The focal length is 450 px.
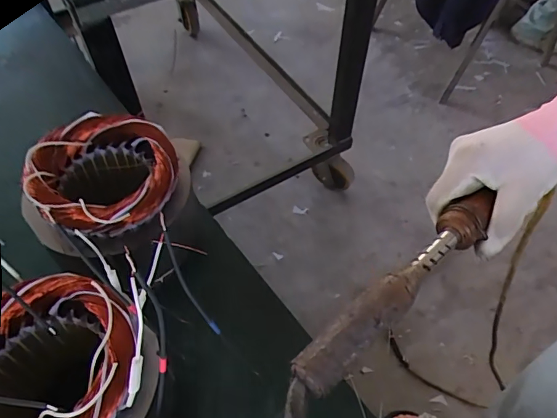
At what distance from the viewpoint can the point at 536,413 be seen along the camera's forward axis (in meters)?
0.56

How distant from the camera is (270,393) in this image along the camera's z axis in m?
0.39

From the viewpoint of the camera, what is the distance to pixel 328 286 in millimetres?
1265

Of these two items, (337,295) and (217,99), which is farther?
(217,99)

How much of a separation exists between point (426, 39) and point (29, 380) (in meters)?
1.92

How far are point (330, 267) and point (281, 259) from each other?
14.7 centimetres

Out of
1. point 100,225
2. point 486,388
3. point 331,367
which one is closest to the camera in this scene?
point 331,367

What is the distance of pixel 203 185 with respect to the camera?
4.554 ft

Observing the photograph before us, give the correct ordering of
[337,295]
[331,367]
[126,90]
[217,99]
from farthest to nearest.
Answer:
[217,99] > [337,295] > [126,90] > [331,367]

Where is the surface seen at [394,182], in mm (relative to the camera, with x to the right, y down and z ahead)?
(379, -87, 1477)

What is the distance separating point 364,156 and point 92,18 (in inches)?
39.66

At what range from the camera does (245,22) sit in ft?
5.62

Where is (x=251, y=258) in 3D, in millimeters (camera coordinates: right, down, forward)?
(-76, 138, 1262)

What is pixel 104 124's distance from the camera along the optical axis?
1.393 feet

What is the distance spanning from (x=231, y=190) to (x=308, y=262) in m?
0.32

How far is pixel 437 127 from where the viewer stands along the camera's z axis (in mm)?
1630

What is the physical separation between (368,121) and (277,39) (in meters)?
0.42

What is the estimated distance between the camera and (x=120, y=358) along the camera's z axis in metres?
0.30

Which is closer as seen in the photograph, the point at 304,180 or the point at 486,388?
the point at 486,388

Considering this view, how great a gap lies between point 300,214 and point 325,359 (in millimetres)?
1102

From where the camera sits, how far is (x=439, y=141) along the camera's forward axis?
5.233ft

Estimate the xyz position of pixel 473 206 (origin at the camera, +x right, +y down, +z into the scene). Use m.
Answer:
(0.145, -0.002, 0.336)

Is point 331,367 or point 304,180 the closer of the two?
point 331,367
